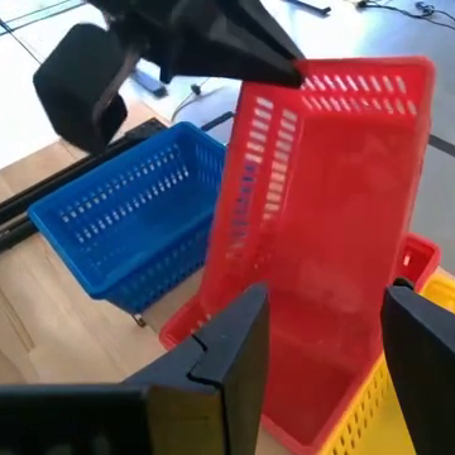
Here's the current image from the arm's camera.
1. If the yellow basket at pixel (370,431) swapped spots with whatever lies at the centre of the frame, would the yellow basket at pixel (370,431) head right or left?
A: left B: right
A: left
2. Which way should the camera pan to push the red basket at pixel (327,144) further from the centre of the view, left or right?
A: right B: left
B: left
3. With 12 o'clock as straight ahead, which is closer to the direction of the red basket at pixel (327,144) for a viewer at the camera looking where it looks: 3 o'clock or 9 o'clock?
A: 9 o'clock B: 3 o'clock
B: 3 o'clock
